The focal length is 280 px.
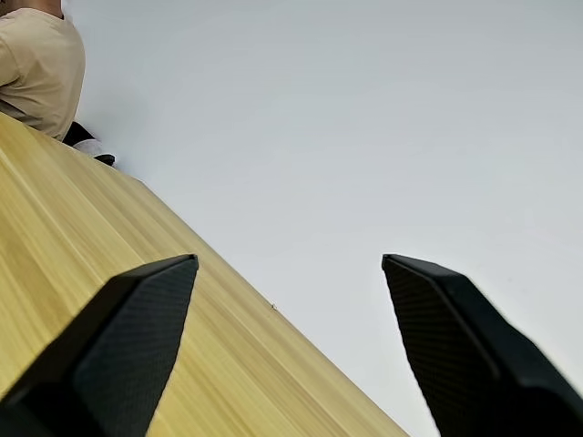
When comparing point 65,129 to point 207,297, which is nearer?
point 207,297

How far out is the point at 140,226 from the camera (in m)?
0.625

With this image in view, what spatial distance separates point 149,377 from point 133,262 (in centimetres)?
46.7

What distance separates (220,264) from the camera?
2.473 feet

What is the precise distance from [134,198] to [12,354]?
596 mm

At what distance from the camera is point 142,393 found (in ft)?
0.221

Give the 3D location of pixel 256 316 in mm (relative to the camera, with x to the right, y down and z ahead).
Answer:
(-79, 180, 611)

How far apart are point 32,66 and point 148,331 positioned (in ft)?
3.229

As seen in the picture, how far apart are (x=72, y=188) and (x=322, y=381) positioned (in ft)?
2.095

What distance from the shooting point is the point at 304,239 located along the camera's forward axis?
736mm

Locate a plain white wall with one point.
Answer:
[364,108]

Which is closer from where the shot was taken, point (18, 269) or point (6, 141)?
point (18, 269)

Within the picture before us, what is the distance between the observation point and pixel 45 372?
48 mm

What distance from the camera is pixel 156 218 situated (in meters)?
0.721

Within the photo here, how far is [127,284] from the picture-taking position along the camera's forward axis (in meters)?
0.067

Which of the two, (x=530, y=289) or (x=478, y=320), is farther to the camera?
(x=530, y=289)

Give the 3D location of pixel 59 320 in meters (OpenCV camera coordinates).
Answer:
(-0.239, 0.089, 0.284)

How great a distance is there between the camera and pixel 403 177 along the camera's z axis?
0.699 metres
